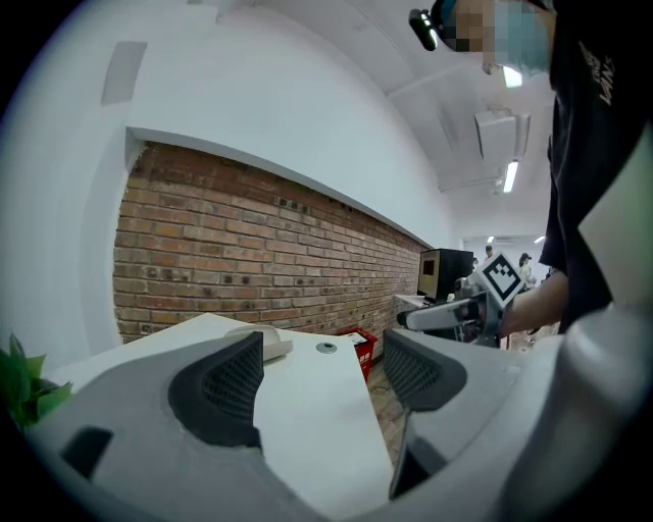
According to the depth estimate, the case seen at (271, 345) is 32.4 centimeters from the camera.
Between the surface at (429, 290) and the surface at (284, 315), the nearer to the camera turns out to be the surface at (284, 315).
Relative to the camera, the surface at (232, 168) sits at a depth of 59.3 centimeters.
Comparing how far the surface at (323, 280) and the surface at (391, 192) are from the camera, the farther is the surface at (391, 192).
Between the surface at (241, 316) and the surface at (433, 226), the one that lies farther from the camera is the surface at (433, 226).
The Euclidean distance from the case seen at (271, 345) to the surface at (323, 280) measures 64.2 centimeters.
